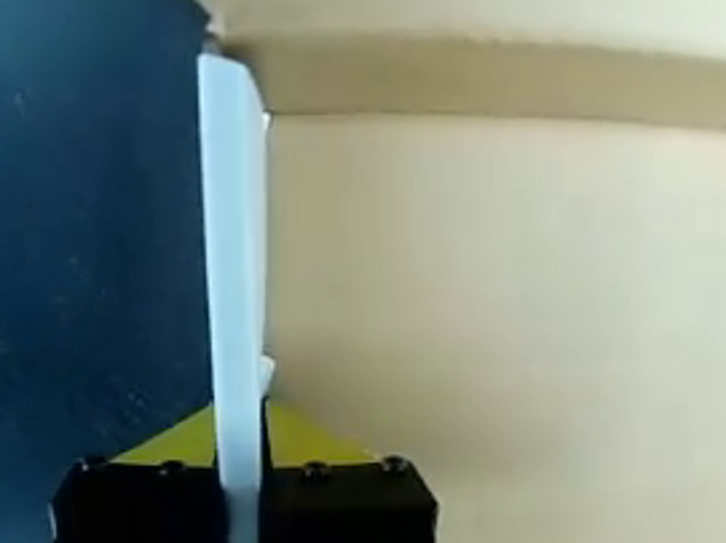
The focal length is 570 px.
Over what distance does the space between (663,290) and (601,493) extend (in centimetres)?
4.9

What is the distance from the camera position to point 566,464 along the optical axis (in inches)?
4.69

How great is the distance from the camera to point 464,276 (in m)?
0.111

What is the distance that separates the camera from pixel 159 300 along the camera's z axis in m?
0.111

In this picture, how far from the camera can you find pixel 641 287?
0.114 meters

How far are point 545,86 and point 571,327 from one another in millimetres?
49

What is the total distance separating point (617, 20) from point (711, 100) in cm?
3.0

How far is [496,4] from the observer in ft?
0.329

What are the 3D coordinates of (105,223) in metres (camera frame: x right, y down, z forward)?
(-0.054, -0.010, 0.110)

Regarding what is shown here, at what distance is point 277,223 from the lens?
0.355ft

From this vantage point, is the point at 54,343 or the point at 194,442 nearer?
the point at 194,442

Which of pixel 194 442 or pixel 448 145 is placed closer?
pixel 194 442

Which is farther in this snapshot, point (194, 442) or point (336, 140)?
point (336, 140)

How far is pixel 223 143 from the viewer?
73mm

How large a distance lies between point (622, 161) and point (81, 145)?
117mm

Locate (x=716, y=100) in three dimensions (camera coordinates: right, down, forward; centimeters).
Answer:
(8.3, -3.5, 10.7)

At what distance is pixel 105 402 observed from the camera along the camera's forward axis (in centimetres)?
11.3

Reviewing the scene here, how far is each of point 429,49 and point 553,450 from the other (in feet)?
0.292

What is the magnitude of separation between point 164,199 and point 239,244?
4.4 centimetres

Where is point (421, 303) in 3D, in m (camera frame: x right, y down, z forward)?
(0.012, 0.006, 0.111)

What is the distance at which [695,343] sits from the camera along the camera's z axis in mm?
117
